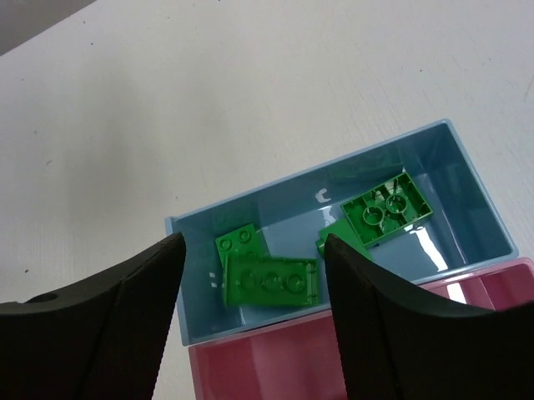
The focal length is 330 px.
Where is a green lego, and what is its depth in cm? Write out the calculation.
Position in the image: (395, 204)
Edge pixels: (353, 227), (419, 192)
Size in the image = √((419 − 353)² + (227 − 192)²) = 75 px
Real size ≈ 4.6 cm
Depth = focal length × real size ÷ size in the image = 330 × 4.6 ÷ 75 = 20.2 cm
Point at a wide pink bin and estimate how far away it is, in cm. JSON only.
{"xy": [286, 360], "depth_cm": 22.2}
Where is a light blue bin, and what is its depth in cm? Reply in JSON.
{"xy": [464, 237], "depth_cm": 19.3}
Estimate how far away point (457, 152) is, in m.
0.163
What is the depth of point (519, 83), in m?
0.228
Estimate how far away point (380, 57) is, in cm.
26.7
